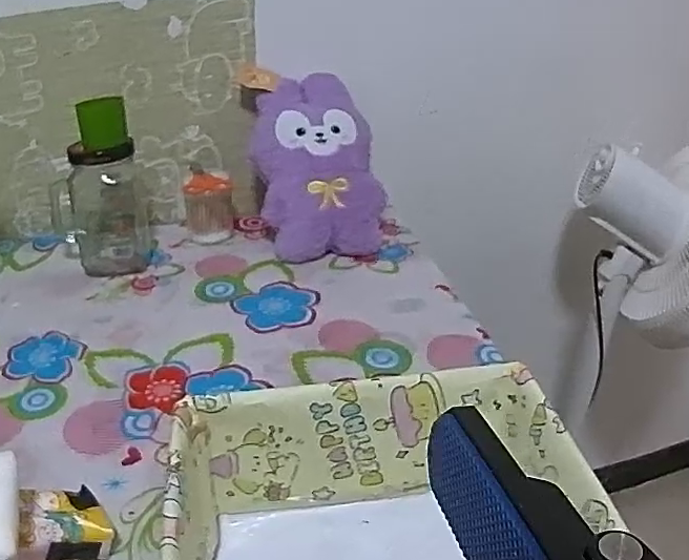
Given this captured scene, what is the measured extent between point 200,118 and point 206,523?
55.4 centimetres

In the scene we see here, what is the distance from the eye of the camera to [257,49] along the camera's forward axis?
731 millimetres

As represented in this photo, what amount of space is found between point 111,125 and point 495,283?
599mm

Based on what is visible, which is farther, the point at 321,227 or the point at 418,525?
the point at 321,227

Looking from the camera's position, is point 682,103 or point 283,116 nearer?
point 283,116

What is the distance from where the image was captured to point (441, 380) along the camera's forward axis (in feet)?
1.15

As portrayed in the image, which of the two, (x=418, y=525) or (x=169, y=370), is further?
(x=169, y=370)

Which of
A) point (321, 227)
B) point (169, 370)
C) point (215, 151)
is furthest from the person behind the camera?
point (215, 151)

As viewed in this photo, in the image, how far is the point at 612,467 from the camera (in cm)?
128.0

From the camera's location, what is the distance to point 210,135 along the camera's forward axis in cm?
76.3

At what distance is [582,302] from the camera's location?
1017mm

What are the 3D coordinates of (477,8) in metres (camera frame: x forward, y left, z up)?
(0.770, -0.183, 0.339)

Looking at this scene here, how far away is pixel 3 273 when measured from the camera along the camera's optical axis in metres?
0.67

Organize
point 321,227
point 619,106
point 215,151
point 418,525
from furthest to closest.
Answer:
point 619,106, point 215,151, point 321,227, point 418,525

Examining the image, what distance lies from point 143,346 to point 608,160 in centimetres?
58.2

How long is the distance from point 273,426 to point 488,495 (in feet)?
0.82

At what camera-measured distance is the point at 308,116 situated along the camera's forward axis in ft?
2.32

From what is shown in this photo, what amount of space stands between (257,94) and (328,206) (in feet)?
0.60

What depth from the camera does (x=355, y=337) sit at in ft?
1.85

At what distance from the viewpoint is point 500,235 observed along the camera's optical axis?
921mm

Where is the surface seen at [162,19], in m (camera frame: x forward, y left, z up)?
(0.687, 0.203, 0.304)

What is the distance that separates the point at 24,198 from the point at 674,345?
86.4cm

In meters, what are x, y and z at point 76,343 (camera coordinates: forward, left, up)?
(0.545, 0.239, -0.059)
